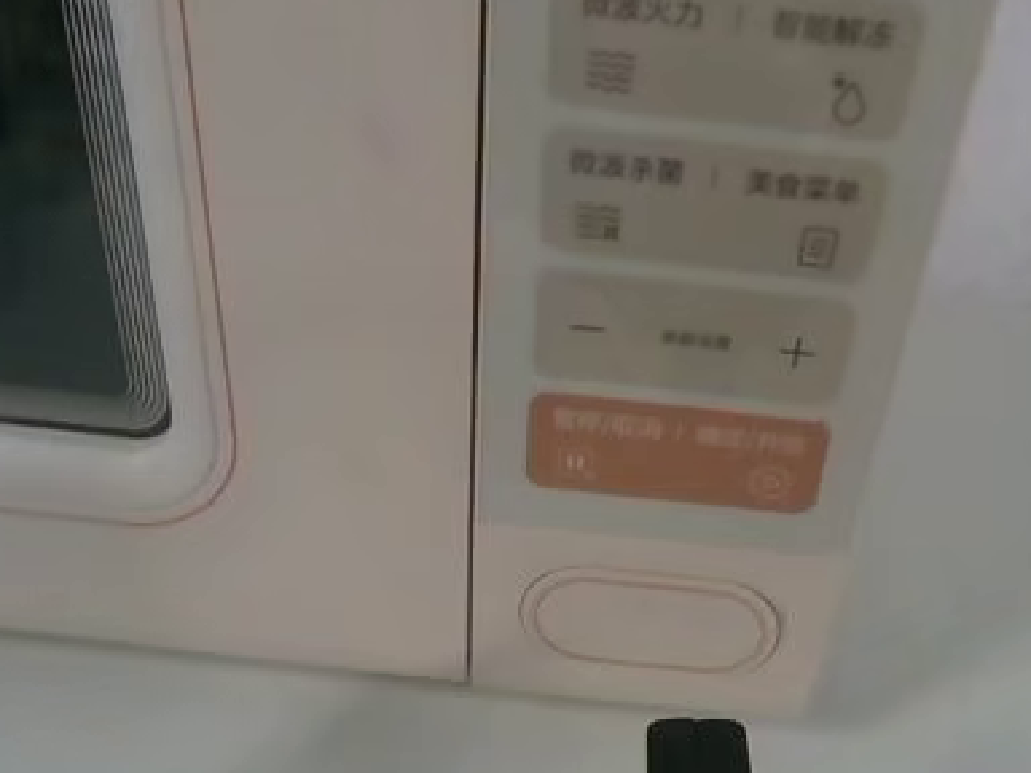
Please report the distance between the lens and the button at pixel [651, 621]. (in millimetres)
231 millimetres
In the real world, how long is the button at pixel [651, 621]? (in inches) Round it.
2 inches
